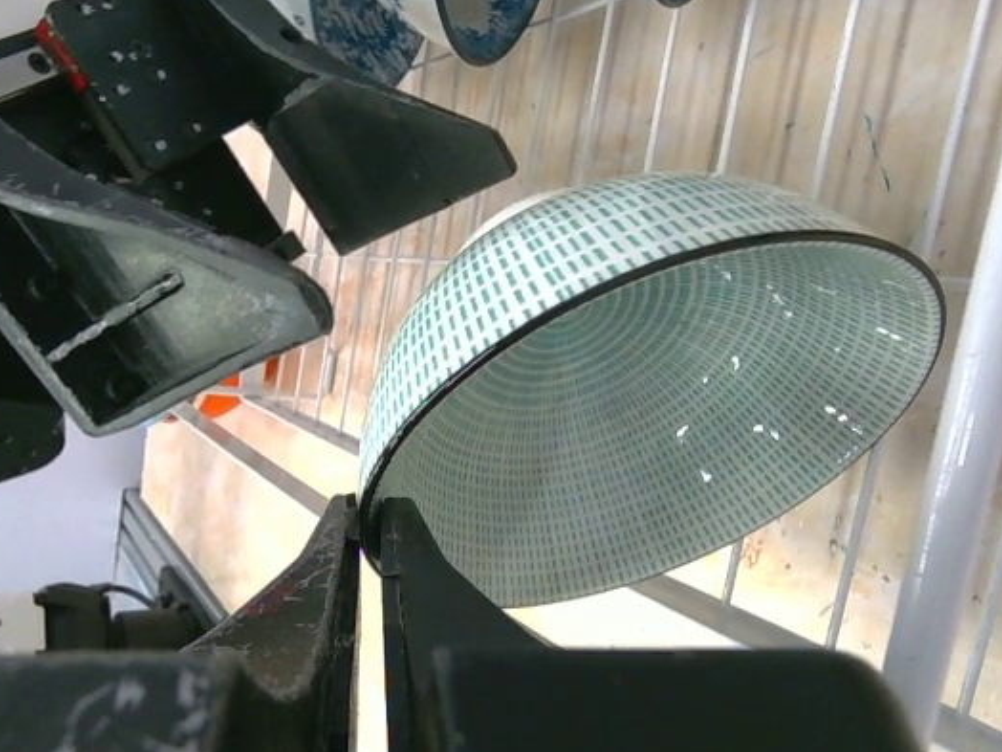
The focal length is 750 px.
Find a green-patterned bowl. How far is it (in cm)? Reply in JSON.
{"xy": [635, 374], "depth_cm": 18.1}
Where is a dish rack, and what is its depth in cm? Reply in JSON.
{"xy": [834, 69], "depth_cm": 21.7}
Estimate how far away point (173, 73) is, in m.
0.219
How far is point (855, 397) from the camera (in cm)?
15.4
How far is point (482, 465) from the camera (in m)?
0.177
